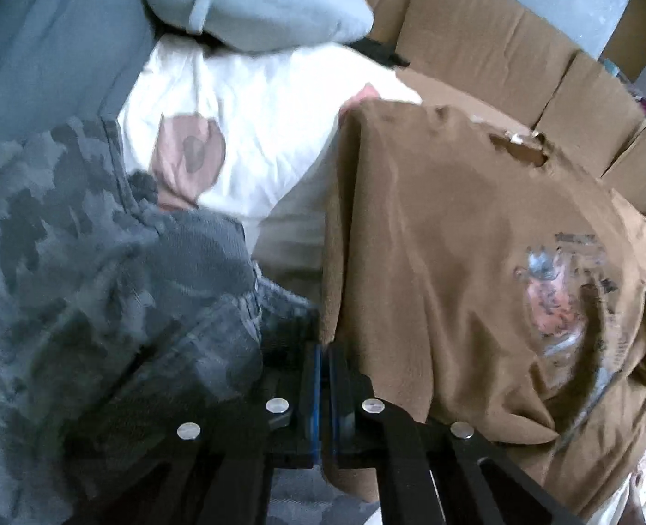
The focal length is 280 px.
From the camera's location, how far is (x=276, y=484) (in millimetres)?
118

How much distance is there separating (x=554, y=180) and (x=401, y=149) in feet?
0.779

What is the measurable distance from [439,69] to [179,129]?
39.6 centimetres

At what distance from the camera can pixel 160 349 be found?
99mm

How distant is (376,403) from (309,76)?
0.255m

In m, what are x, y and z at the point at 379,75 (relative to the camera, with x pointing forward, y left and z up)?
(0.248, -0.059, 0.197)

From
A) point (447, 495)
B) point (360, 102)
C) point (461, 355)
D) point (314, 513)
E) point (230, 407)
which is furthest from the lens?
point (360, 102)

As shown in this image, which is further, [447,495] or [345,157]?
[345,157]

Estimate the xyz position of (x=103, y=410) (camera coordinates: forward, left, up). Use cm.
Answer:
(7.2, 8.3, -5.4)

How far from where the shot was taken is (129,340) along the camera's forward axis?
0.328 ft

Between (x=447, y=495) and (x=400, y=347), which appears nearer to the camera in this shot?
(x=447, y=495)

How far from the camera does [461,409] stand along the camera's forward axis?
14.2cm

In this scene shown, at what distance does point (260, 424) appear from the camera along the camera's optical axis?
0.064 m

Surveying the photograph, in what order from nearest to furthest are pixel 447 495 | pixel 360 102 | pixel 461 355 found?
pixel 447 495 < pixel 461 355 < pixel 360 102

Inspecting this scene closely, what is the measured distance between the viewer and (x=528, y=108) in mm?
363

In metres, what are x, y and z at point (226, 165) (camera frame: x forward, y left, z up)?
(0.205, 0.075, 0.076)

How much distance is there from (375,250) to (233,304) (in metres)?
0.078

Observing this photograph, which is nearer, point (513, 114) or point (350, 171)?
point (350, 171)

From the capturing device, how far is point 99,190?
0.144 metres

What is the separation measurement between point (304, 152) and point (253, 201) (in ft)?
0.185

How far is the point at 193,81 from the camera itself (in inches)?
7.99

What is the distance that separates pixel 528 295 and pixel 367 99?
8.90 inches

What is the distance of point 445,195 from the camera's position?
22.4 cm
